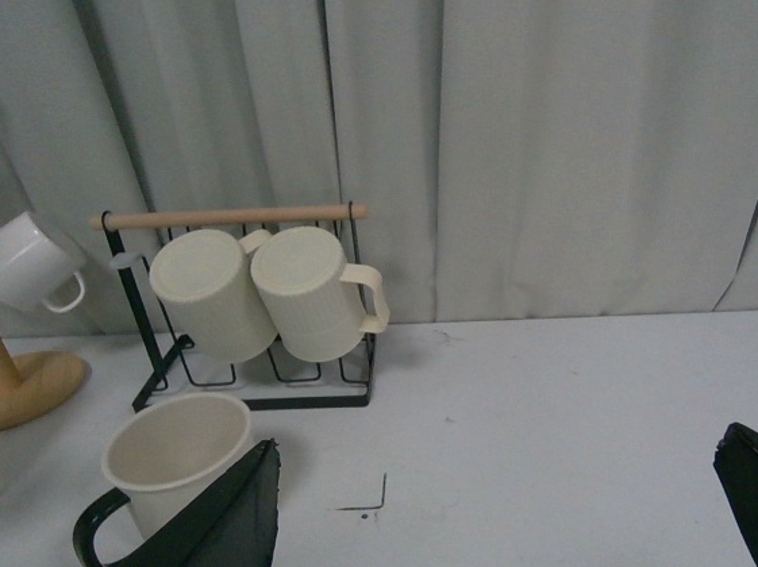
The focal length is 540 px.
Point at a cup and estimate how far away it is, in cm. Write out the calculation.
Pixel: (41, 258)
Opposite edges: (42, 216), (42, 303)
Size in the image = 303 - 216 = 87 px
Real size: about 8.1 cm
Depth = focal length * real size / size in the image = 540 * 8.1 / 87 = 50.3 cm
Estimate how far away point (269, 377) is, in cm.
53.9
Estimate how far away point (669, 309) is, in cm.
64.0
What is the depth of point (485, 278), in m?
0.599
